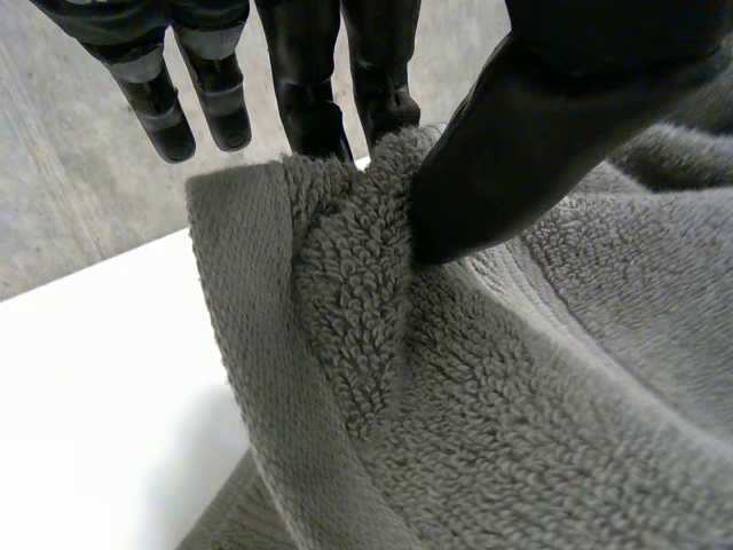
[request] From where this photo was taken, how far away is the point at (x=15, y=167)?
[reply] The estimated depth of the point at (x=15, y=167) from the camera is 18.1 inches.
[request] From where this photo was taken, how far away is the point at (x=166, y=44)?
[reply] The estimated depth of the point at (x=166, y=44) from the camera is 21.2 inches.
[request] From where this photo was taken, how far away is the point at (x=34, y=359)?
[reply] The estimated depth of the point at (x=34, y=359) from the camera is 13.0 inches.
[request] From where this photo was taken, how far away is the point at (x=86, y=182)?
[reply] The estimated depth of the point at (x=86, y=182) from the camera is 19.9 inches.
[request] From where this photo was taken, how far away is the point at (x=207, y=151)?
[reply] The estimated depth of the point at (x=207, y=151) from the camera is 23.4 inches.
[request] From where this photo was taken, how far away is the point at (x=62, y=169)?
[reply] The estimated depth of the point at (x=62, y=169) from the camera is 19.2 inches.
